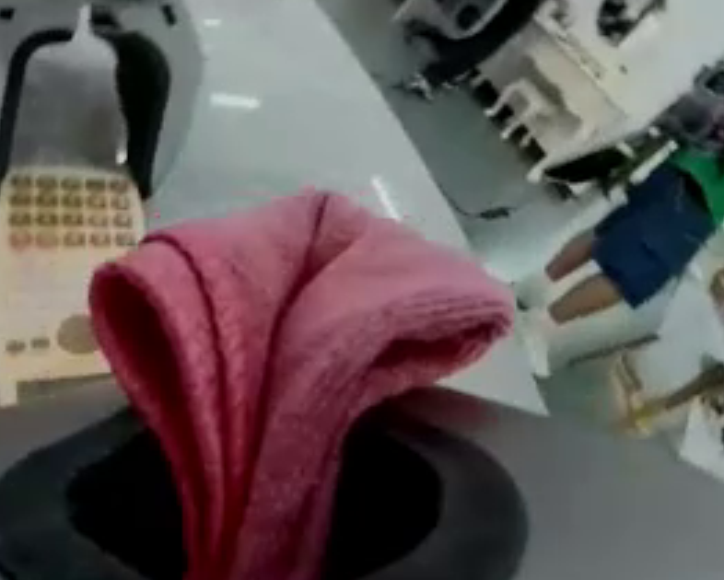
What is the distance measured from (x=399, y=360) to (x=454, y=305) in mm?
15

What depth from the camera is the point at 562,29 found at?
2.531m

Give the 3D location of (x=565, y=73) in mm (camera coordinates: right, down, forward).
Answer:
(1418, -1332, 2458)

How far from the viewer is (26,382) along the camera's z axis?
0.436 feet

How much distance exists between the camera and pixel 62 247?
0.518ft

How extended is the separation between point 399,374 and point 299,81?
0.356 metres

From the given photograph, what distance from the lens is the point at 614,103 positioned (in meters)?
2.341

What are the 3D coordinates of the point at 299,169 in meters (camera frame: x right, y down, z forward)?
(-0.046, -0.091, 0.308)

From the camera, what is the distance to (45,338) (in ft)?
0.468

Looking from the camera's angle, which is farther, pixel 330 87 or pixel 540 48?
pixel 540 48

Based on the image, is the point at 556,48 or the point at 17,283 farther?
the point at 556,48

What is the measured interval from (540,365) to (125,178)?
190.2 centimetres

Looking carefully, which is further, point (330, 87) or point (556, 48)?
point (556, 48)

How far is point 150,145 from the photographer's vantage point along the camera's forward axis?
185mm

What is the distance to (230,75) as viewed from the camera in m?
0.308

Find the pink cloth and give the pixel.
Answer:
(299, 299)

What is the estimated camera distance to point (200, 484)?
0.240ft

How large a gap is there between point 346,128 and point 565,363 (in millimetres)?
1907
